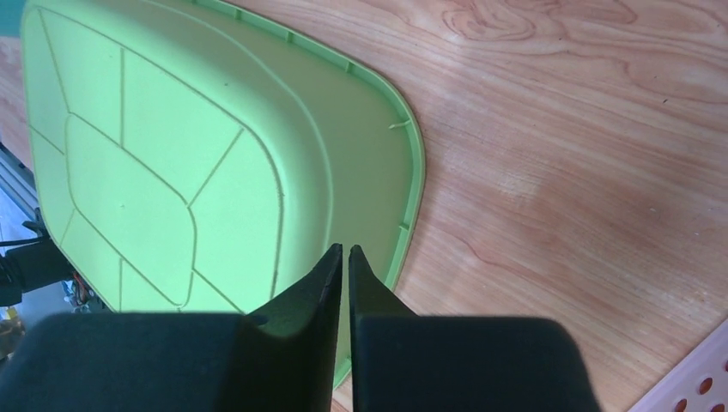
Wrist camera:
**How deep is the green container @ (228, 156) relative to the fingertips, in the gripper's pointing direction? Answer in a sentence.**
Along where the gripper points, the separation between its tips and the green container @ (228, 156) is 5.4 cm.

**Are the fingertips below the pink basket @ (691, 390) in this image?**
No.

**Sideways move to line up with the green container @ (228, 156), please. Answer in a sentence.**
With respect to the gripper tips, the lateral displacement of the green container @ (228, 156) is 5.9 cm left.

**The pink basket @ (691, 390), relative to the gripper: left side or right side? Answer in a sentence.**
The lateral correction needed for the pink basket is to the right.

